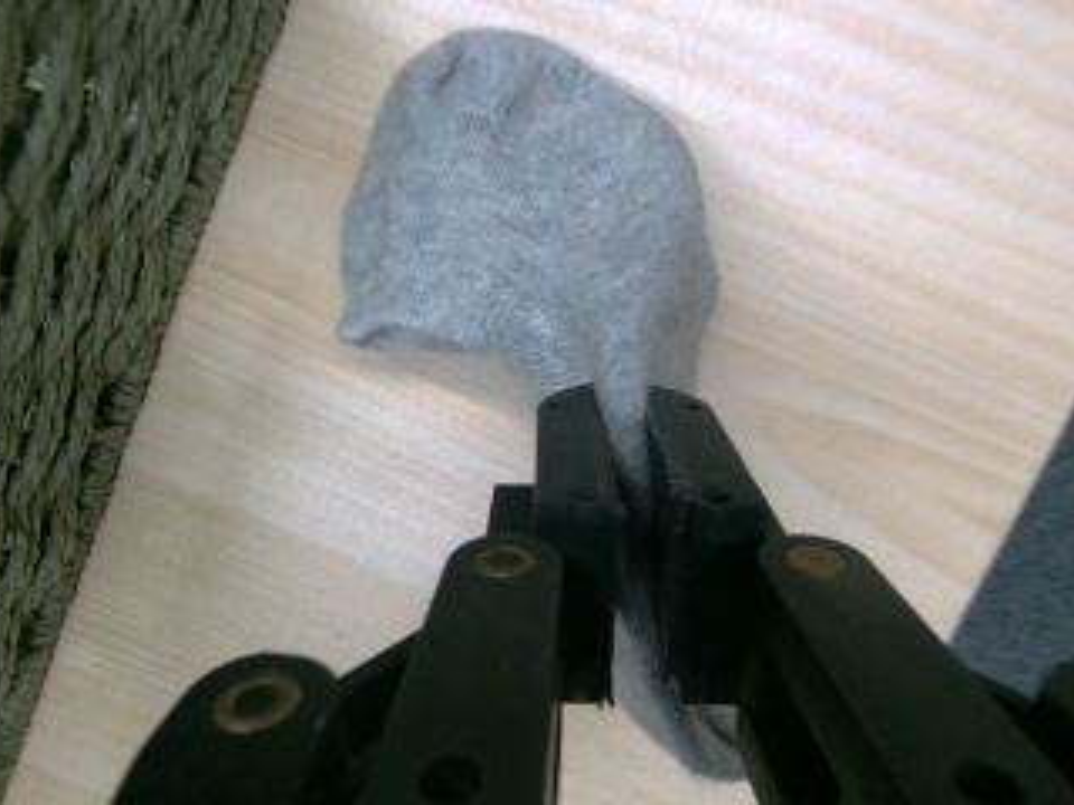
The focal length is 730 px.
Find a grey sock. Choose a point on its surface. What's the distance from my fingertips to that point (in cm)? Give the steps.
Where the fingertips would meet: pixel (610, 444), depth ≈ 11.2 cm
Grey sock: pixel (525, 256), depth ≈ 12.2 cm
Forward = object depth - fingertip depth = 12.2 - 11.2 = 1.0 cm
Right of the fingertips ≈ -1.3 cm
Down from the fingertips ≈ -3.1 cm
Distance = sqrt(forward^2 + right^2 + down^2) = sqrt(1.0^2 + (-1.3)^2 + (-3.1)^2) = 3.5 cm
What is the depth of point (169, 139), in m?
0.13
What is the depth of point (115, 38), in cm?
10.7
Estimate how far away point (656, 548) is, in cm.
9.1
